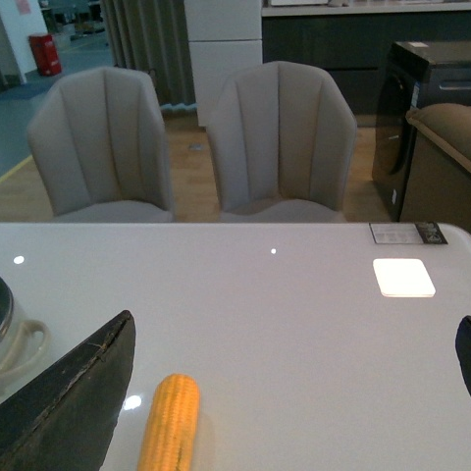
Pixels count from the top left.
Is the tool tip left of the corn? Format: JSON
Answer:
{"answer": false}
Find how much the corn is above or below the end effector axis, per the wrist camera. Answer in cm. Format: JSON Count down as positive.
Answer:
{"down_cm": 27.4}
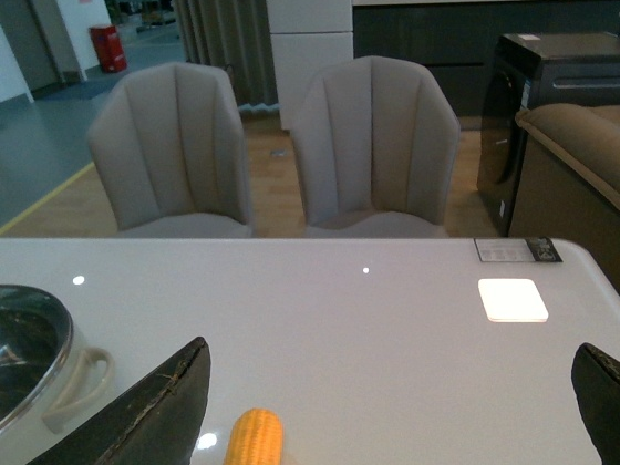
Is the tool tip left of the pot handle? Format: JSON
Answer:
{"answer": false}
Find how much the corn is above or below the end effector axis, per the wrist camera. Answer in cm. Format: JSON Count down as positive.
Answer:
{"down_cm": 27.4}
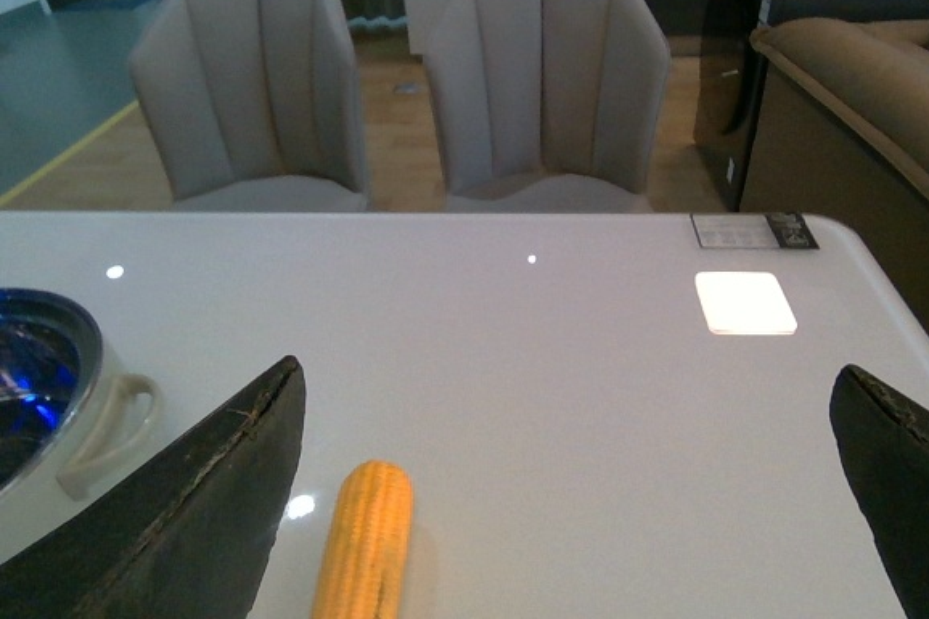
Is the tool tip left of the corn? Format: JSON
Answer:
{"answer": false}
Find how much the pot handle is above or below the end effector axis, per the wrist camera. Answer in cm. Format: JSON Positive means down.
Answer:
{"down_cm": 20.9}
